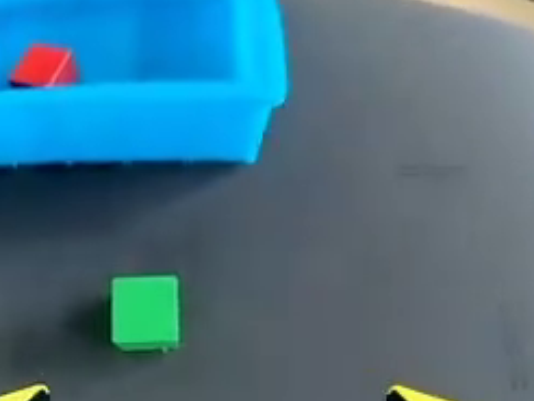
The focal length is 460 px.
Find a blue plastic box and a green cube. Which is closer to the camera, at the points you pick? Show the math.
Blue plastic box: at (159, 1), depth ≈ 30.6 cm
Green cube: at (144, 317), depth ≈ 19.7 cm
Comparison: 19.7 < 30.6
Answer: green cube
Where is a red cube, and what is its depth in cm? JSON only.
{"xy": [48, 66], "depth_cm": 23.9}
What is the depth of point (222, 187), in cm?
25.7
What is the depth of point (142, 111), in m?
0.210
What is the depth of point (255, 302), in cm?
23.5
